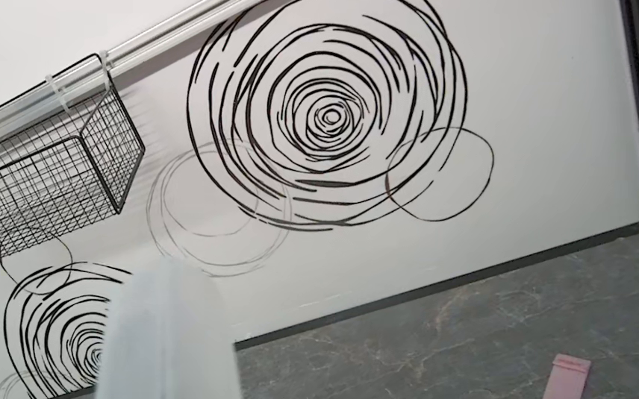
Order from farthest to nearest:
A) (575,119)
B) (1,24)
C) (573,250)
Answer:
(573,250)
(575,119)
(1,24)

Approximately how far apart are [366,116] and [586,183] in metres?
0.261

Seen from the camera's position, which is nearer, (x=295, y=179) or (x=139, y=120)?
(x=139, y=120)

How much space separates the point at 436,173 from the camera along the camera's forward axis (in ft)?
2.255

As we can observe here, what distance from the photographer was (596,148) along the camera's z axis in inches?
27.20

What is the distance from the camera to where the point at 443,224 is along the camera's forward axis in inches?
28.17

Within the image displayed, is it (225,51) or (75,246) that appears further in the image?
(75,246)

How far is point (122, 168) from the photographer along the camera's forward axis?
62.5 cm

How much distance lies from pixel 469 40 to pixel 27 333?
0.748m

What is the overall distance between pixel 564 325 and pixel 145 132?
0.502 meters

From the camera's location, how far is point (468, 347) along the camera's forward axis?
624mm

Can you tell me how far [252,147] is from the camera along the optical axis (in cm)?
65.0

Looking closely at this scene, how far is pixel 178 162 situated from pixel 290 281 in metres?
0.224

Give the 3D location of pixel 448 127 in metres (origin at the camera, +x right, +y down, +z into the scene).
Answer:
(0.139, -0.082, 0.664)

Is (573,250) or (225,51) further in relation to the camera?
(573,250)

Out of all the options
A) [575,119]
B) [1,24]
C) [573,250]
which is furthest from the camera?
[573,250]

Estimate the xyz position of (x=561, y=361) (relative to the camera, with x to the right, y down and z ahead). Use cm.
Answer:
(21.5, 14.3, 58.2)

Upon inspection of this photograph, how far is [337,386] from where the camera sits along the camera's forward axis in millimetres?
624

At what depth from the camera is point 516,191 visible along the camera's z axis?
70.4 centimetres

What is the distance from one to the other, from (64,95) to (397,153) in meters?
0.415

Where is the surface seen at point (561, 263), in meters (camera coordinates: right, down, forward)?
(0.259, 0.066, 0.691)

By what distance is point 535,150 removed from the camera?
0.685m

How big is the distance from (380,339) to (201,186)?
284 mm
